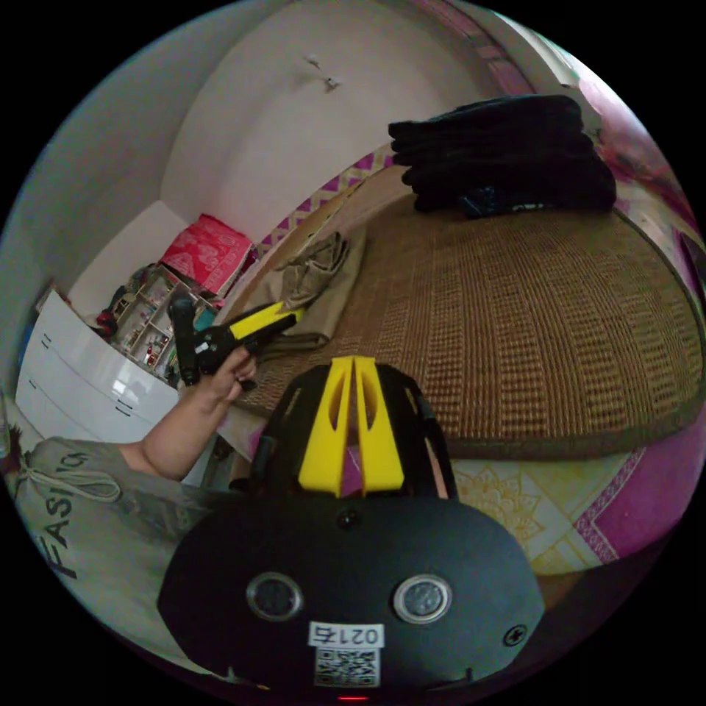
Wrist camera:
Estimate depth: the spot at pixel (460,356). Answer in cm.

Estimated at 21.7 cm.

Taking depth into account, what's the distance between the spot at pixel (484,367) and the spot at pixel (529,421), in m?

0.073 m

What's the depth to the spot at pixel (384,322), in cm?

The camera is 32.2 cm from the spot at pixel (384,322).

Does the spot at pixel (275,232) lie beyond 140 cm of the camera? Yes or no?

yes

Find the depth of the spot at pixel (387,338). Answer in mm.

It's roughly 303 mm from the lens.

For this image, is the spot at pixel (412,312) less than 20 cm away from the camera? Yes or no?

no

